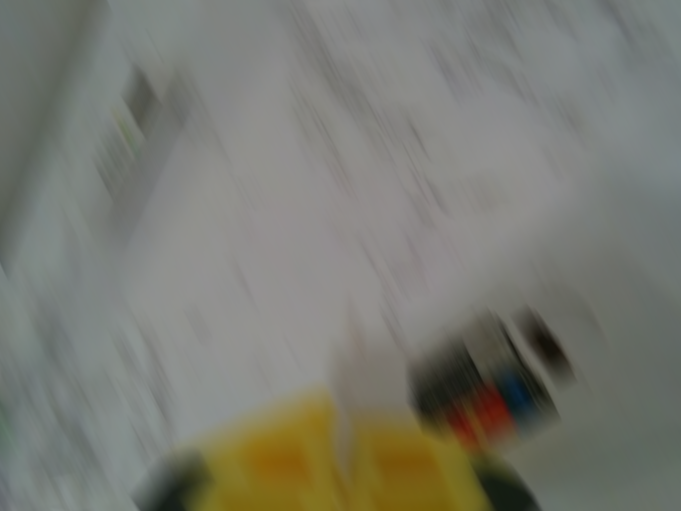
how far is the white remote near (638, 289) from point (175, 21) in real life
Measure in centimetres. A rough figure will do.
37 centimetres
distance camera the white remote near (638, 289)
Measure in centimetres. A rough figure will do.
8 centimetres
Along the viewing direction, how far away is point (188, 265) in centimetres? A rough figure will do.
23 centimetres
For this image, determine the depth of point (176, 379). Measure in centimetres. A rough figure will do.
22 centimetres
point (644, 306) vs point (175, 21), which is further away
point (175, 21)
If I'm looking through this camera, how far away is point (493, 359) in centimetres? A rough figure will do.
10 centimetres
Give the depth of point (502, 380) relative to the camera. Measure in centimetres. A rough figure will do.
9 centimetres
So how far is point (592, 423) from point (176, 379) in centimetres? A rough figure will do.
19 centimetres
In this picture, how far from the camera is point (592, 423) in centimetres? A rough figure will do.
8 centimetres
